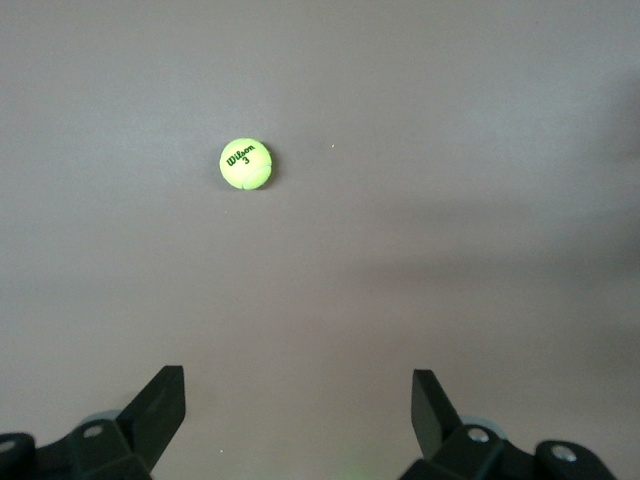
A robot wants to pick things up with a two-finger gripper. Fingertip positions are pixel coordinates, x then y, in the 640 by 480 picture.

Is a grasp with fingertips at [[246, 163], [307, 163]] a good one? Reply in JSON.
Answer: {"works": false, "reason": "finger_hits_object"}

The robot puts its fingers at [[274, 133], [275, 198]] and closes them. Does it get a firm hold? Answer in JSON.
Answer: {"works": false, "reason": "slips"}

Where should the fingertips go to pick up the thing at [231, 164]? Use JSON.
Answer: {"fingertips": [[246, 196], [248, 131]]}

